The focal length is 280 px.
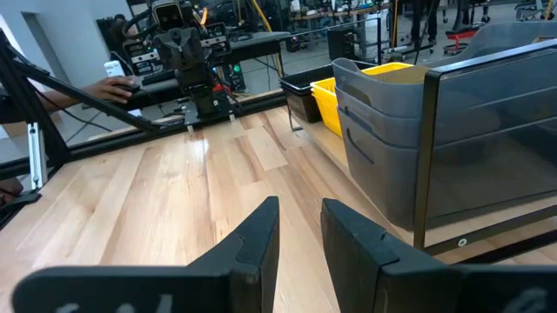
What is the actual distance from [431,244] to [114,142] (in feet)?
2.283

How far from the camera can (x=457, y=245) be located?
9.21 inches

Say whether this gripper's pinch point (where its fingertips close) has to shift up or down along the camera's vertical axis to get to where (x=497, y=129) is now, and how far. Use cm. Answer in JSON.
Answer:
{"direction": "up", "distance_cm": 3.8}

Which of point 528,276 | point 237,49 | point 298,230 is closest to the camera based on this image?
point 528,276

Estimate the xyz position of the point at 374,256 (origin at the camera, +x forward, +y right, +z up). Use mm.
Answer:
(62, 22, -22)

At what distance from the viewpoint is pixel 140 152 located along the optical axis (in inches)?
24.92

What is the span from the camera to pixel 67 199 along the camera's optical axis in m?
0.493

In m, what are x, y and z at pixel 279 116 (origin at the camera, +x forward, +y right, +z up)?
(0.672, 0.007, 0.098)

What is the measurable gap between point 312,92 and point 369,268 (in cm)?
38.6

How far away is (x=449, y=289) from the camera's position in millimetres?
37

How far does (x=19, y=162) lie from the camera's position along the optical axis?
658mm

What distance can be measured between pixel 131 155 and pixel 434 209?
60.8 cm

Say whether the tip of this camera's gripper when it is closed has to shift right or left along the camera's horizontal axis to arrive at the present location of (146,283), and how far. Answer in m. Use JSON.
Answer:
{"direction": "left", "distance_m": 0.027}

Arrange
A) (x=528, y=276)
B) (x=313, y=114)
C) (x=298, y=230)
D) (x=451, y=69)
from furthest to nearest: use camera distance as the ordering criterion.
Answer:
(x=313, y=114)
(x=298, y=230)
(x=451, y=69)
(x=528, y=276)

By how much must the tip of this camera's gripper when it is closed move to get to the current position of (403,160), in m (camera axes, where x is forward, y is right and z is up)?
(0.095, 0.082, 0.017)

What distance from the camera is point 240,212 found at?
37.5cm

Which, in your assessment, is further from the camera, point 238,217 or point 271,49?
point 271,49

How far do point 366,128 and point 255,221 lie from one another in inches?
7.05

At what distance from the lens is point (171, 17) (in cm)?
50.4

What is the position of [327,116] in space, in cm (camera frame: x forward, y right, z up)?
(42.4, 7.7, 6.3)

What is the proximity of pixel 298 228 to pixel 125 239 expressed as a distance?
0.745ft

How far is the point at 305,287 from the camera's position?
0.857ft

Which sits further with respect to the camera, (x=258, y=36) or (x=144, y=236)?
(x=258, y=36)

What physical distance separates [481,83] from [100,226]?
1.535 ft

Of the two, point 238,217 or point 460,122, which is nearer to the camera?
point 460,122

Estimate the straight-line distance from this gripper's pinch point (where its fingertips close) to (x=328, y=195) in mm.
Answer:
273

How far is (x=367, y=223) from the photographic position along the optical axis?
0.079 m
